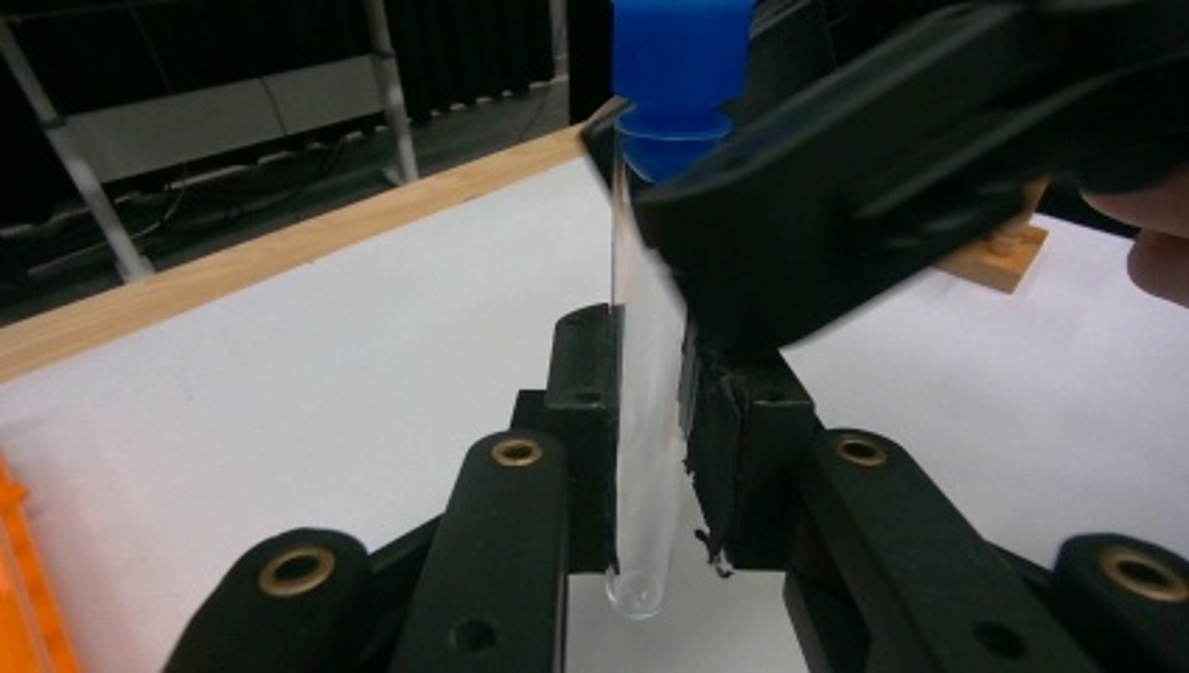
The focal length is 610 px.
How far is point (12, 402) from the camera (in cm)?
29.4
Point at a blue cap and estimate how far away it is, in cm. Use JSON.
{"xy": [680, 35], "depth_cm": 5.7}
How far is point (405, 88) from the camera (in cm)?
220.1
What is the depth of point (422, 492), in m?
0.254
